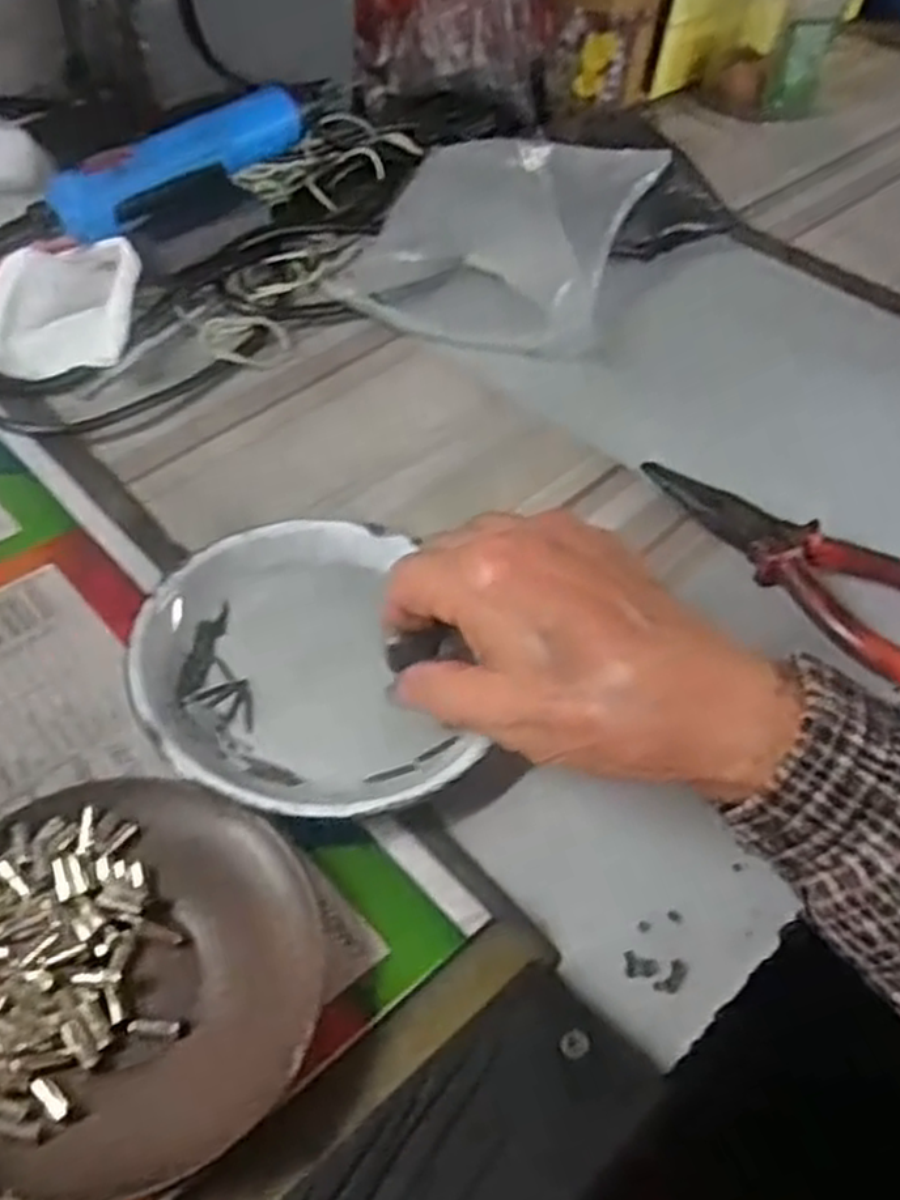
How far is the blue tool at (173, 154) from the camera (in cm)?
53.6
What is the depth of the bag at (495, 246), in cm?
54.9
